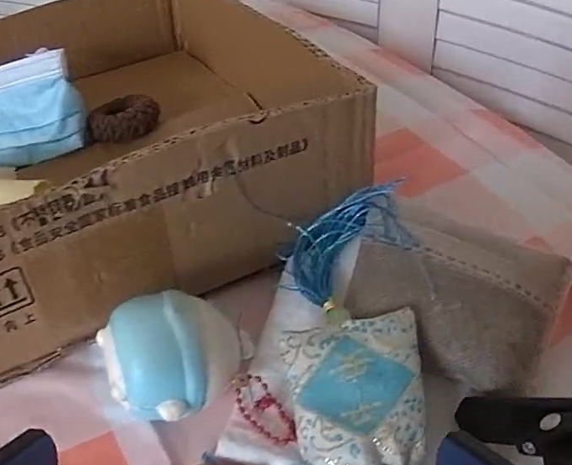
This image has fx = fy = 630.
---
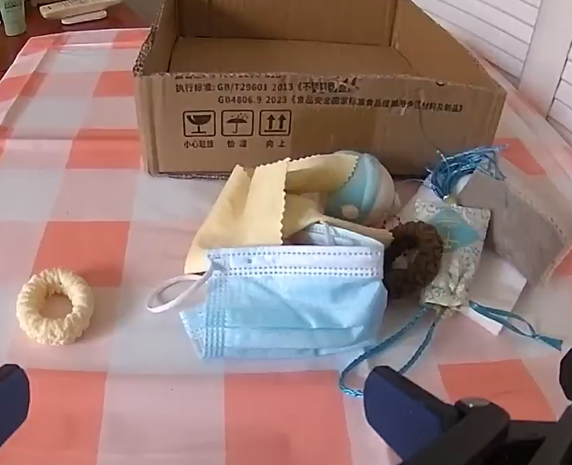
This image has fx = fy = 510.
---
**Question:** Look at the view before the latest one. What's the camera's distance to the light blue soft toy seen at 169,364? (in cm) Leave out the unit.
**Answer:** 20.0

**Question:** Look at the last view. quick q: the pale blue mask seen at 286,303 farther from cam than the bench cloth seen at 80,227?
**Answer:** nope

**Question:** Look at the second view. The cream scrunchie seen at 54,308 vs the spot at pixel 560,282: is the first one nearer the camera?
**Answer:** yep

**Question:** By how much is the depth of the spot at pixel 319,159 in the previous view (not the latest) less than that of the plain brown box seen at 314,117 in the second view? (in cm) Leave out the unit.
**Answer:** 7.4

